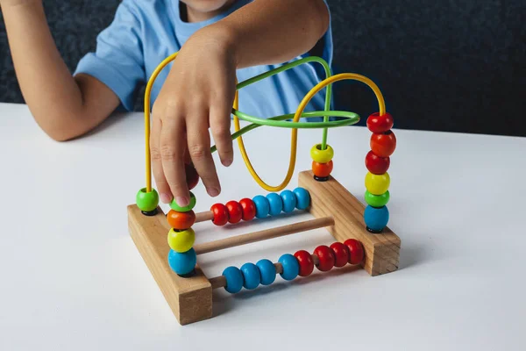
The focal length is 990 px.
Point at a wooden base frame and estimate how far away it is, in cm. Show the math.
Location: (202, 287)
Edge pixels: (149, 266), (388, 229)
Size in the image = sqrt((388 - 149)^2 + (266 - 229)^2) = 242 px
Actual size ≈ 18.1 cm
Distance from the camera = focal length * actual size / size in the image = 990 * 18.1 / 242 = 74.0 cm
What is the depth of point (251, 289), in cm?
71.2
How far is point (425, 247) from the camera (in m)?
0.772
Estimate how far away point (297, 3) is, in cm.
79.6
